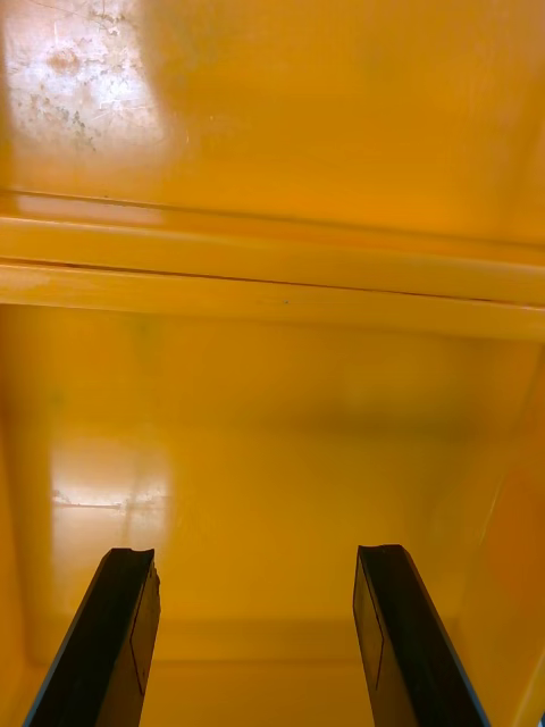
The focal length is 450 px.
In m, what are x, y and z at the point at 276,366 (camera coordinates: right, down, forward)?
(0.008, 0.007, 0.244)

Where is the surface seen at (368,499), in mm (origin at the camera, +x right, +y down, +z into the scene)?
(67, 92, 280)

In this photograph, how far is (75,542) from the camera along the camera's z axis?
0.277m

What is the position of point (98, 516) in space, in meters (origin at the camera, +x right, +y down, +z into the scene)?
(-0.100, 0.100, 0.271)

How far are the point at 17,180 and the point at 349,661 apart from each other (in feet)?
1.248

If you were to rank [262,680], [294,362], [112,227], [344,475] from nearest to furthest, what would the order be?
1. [112,227]
2. [294,362]
3. [344,475]
4. [262,680]

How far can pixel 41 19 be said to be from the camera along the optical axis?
0.184 metres

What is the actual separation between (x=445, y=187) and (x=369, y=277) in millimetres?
90

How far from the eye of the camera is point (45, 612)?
29.6 cm

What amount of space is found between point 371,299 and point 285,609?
9.61 inches

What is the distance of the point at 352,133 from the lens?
0.679ft

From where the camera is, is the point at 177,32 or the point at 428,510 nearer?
the point at 177,32

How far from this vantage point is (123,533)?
0.907 feet

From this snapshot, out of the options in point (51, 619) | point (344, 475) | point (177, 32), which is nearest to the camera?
point (177, 32)

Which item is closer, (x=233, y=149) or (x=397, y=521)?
(x=233, y=149)

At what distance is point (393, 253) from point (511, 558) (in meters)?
0.223

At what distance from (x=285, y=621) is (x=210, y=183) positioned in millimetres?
291

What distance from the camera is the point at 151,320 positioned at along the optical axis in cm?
23.1

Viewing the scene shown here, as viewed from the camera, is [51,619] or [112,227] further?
[51,619]

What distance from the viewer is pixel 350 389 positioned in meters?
0.252

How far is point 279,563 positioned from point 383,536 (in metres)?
0.070

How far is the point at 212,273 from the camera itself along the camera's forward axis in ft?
0.532

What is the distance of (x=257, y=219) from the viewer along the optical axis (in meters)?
0.217
